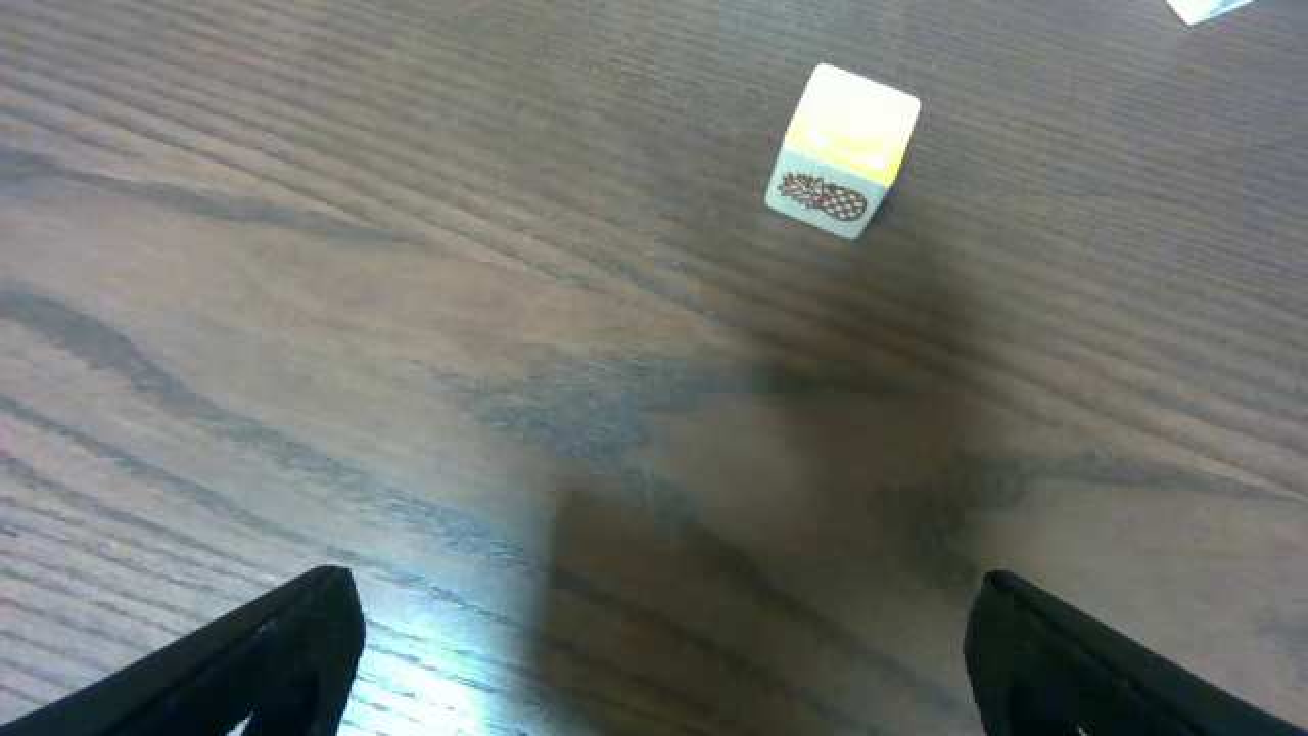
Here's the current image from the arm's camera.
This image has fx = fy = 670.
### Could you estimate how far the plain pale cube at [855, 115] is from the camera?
About 17.1 centimetres

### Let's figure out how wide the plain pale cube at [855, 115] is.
About 3.0 centimetres

